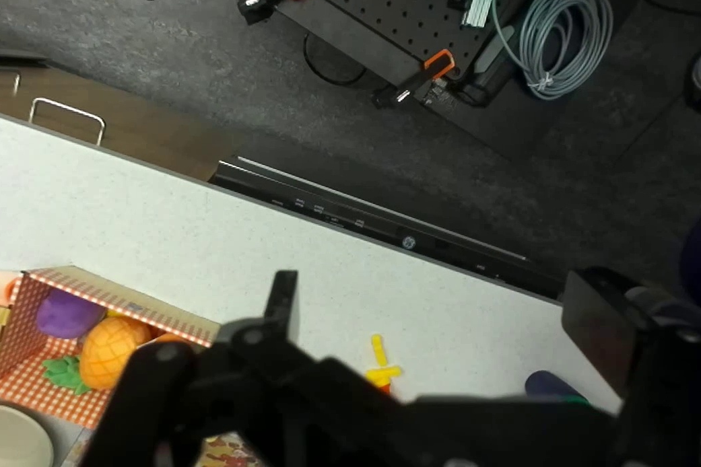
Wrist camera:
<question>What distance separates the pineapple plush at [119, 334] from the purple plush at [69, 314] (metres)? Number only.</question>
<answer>0.071</answer>
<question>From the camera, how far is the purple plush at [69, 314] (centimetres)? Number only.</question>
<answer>63.9</answer>
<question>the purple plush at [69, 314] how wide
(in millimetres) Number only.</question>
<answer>71</answer>
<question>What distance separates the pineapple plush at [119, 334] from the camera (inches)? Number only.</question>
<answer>25.1</answer>
